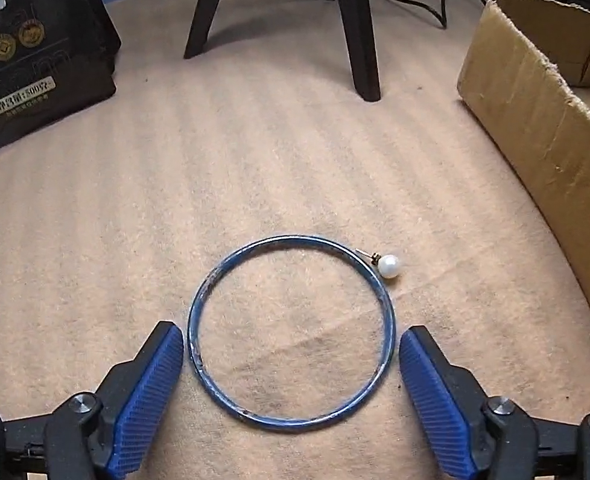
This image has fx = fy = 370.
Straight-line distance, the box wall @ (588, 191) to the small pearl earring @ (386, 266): 84 mm.
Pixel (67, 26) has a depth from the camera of 150 mm.
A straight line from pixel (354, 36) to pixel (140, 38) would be 157 mm long.
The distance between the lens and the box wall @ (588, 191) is 104 mm.
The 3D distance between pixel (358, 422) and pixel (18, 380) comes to 129 mm.
